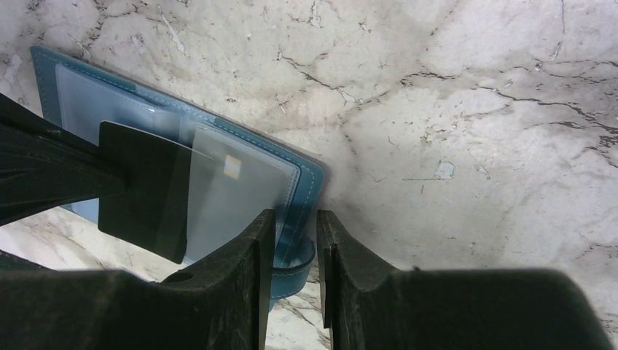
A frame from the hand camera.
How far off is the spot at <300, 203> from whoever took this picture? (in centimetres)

14.8 centimetres

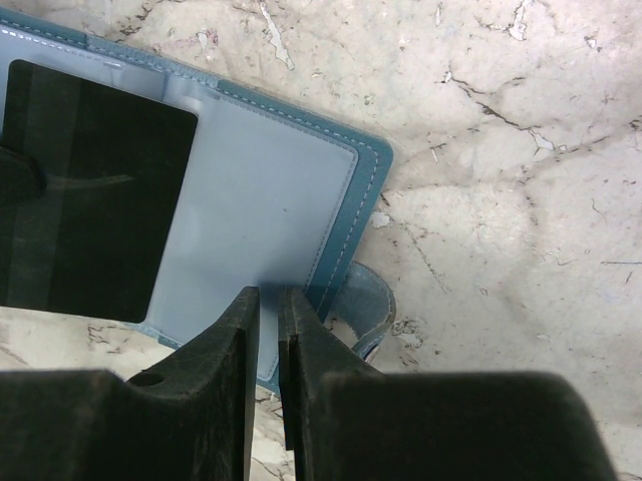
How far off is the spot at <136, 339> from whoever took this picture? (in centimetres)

17.7 centimetres

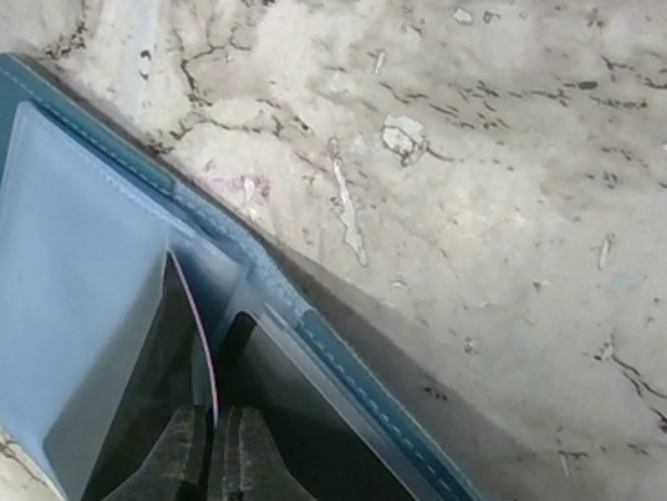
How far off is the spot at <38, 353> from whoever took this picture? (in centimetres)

19.4 centimetres

